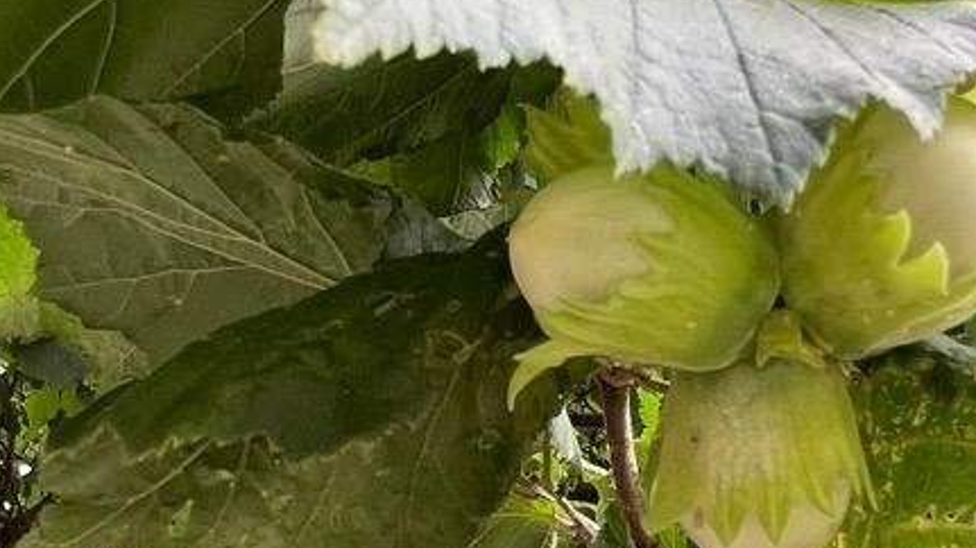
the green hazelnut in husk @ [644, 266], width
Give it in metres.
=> 0.015
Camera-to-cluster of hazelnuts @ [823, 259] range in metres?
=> 0.174
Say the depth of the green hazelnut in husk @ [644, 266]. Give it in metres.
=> 0.171
